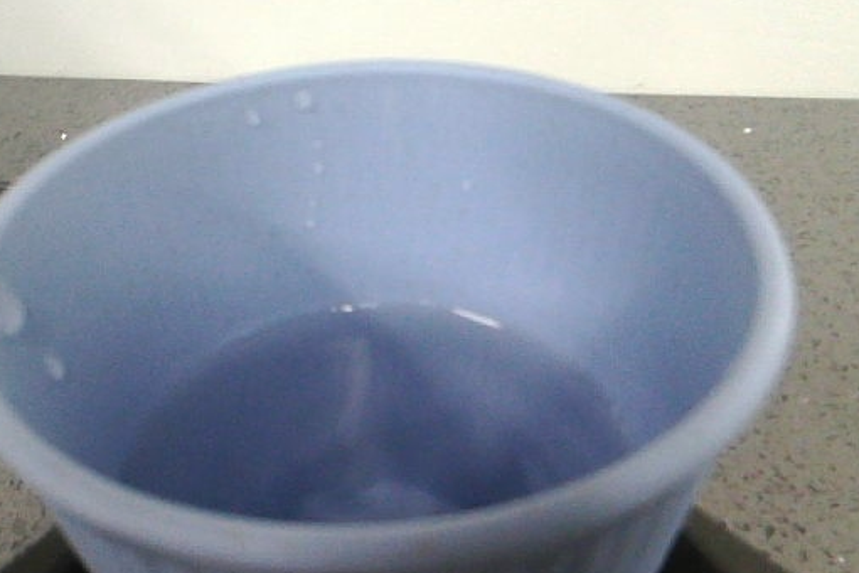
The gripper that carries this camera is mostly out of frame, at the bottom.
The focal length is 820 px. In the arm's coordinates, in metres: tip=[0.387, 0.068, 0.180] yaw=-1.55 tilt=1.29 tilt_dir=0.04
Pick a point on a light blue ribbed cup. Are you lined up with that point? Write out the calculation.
Light blue ribbed cup: pixel (534, 203)
Where the gripper would land if it went straight down: (390, 548)
Offset right in the image ≈ 0.022 m
Offset up in the image ≈ 0.021 m
Image right, in the arm's axes = (cos(yaw), sin(yaw)) = (cos(-1.55), sin(-1.55)) = (0.021, -1.000)
Image up, in the arm's axes = (-sin(yaw), cos(yaw)) = (1.000, 0.021)
Move = offset right * image right + offset up * image up = 0.022 * (0.021, -1.000) + 0.021 * (1.000, 0.021) = (0.021, -0.022) m
New position = tip + move = (0.387, 0.068) + (0.021, -0.022) = (0.408, 0.046) m
Distance to move = sqrt(0.021^2 + (-0.022)^2) = 0.030 m
Lined up (within 0.02 m)? 0.030 >= 0.02, so no
